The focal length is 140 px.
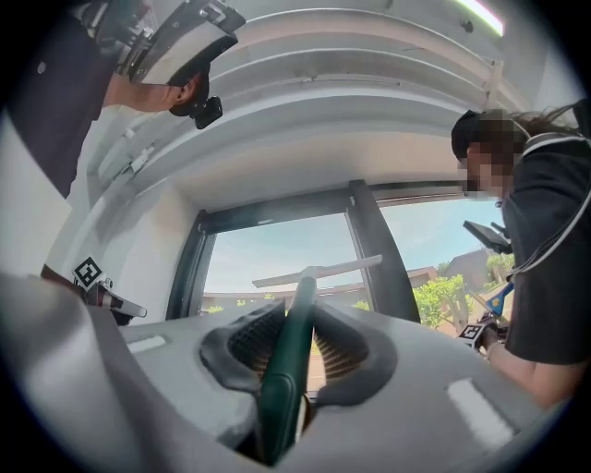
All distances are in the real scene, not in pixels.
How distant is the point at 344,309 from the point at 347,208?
1.876 feet

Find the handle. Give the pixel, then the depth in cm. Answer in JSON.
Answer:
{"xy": [291, 359], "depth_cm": 7.0}

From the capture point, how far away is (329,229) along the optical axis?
72.4 cm

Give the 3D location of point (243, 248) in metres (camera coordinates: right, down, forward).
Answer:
(-0.321, 0.091, 0.788)

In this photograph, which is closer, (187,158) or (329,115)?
(329,115)

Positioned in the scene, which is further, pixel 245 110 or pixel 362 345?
pixel 245 110

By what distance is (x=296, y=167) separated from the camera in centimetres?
57.4

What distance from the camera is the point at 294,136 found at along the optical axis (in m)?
0.463

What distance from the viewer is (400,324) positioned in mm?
54

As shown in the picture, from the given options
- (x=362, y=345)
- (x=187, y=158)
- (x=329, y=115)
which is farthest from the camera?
(x=187, y=158)

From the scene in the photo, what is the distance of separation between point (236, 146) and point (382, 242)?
0.663m

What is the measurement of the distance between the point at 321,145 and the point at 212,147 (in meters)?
0.472

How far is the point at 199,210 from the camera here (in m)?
0.719

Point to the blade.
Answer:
(318, 272)

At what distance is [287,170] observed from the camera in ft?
1.907

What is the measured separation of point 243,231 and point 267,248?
8.68 inches

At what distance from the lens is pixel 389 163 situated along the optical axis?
555 millimetres

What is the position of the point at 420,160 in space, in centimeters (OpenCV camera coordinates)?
(62.2, -37.2, 52.2)

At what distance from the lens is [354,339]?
0.190ft
